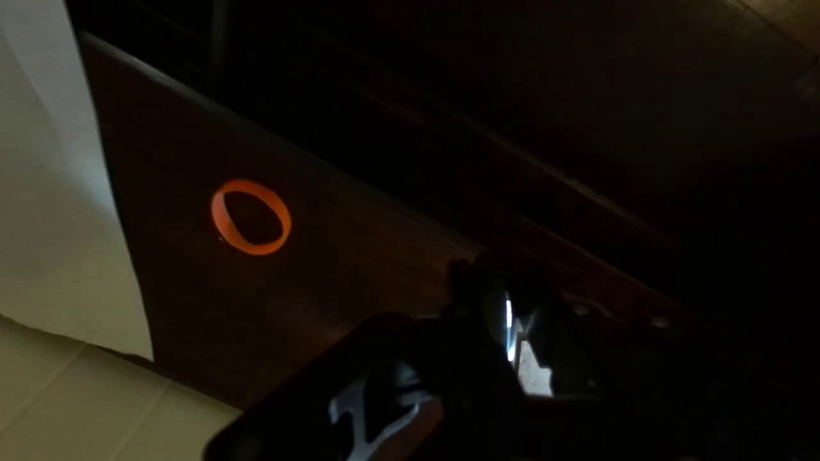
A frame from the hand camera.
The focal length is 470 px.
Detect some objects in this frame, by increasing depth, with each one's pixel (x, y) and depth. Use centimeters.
- orange rubber ring: [222, 221]; 34.0 cm
- white paper sheet: [66, 269]; 38.7 cm

